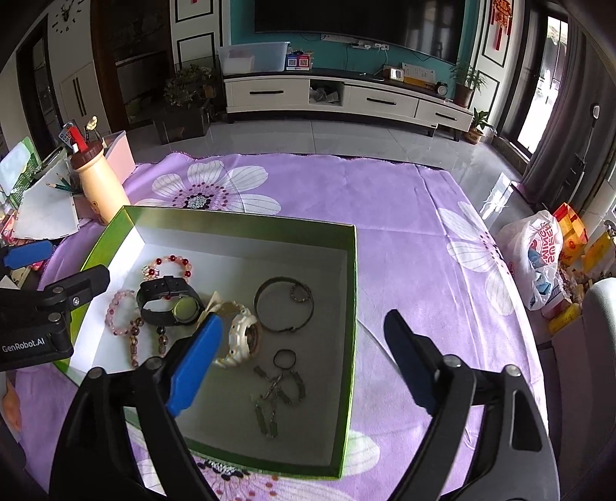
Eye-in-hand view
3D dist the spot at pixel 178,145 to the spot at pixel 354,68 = 1.502 m
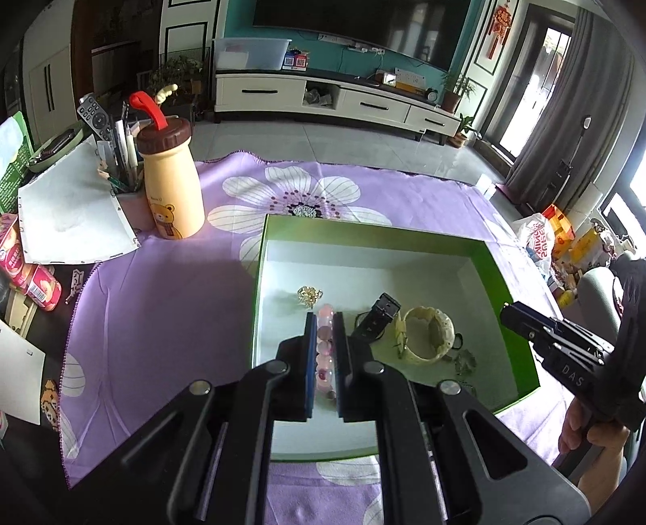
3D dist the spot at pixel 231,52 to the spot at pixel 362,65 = 1.048 m
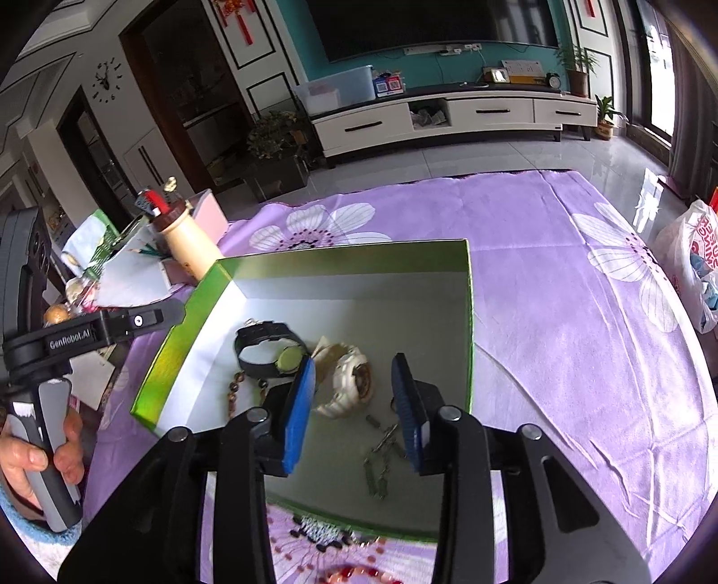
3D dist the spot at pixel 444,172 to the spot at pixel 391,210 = 1.168 m
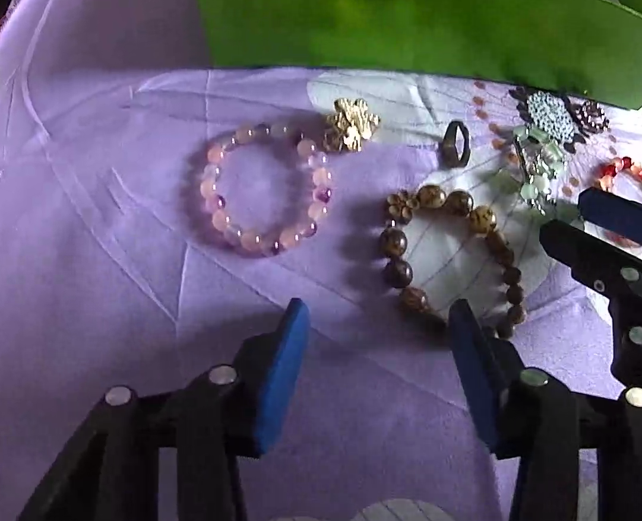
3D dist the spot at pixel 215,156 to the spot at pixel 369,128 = 0.067 m
